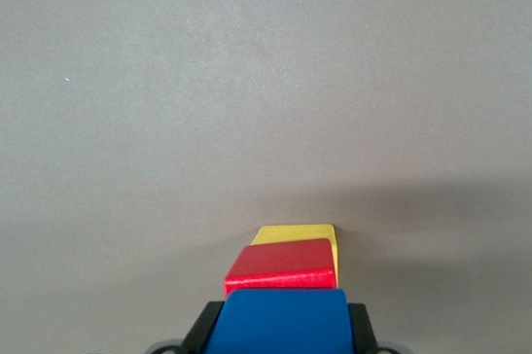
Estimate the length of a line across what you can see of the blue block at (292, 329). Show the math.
Real span ≈ 4.7 cm
Edge pixels: (214, 330), (351, 329)
Span in pixels = √((351 − 214)² + (330 − 329)²) = 137 px
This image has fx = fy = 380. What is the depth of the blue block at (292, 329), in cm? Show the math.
Distance = focal length × real span / span in pixels = 380 × 4.7 / 137 = 13.0 cm
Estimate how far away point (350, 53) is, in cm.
24.1
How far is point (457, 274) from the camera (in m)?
0.262
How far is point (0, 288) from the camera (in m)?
0.272
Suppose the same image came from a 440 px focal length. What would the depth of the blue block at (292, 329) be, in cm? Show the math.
Distance = focal length × real span / span in pixels = 440 × 4.7 / 137 = 15.1 cm
